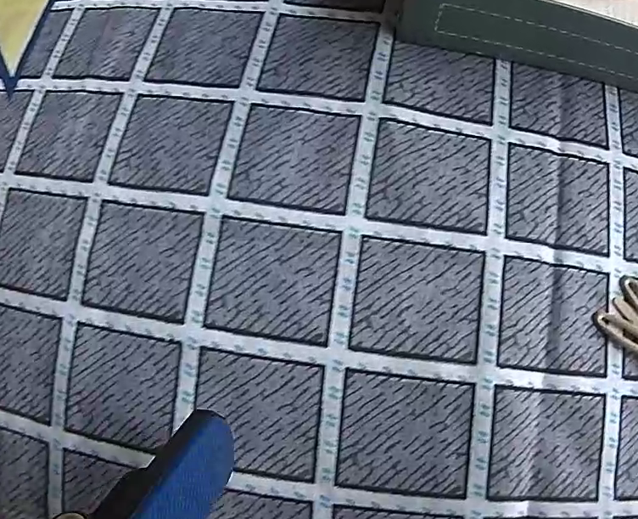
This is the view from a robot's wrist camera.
Find the depth of the surface at [35, 270]. Reply in plain English.
Depth: 0.160 m.
Length of the straight line joining the surface at [252, 344] and the surface at [595, 348]? Reply in plain English.
Just about 0.104 m.
Is the surface at [552, 459] in excess of 0.3 m from the lens?
No
Tell me the distance from the viewpoint to the surface at [252, 344]. Reply in plain English.
The camera is 0.150 m from the surface at [252, 344].
Where along the depth axis is the surface at [349, 205], counting from the camera? Reply in plain English.
It's roughly 0.159 m from the lens.
In this picture, how far from the camera is the surface at [73, 145]? Reply in plain English.
It's about 0.170 m away.
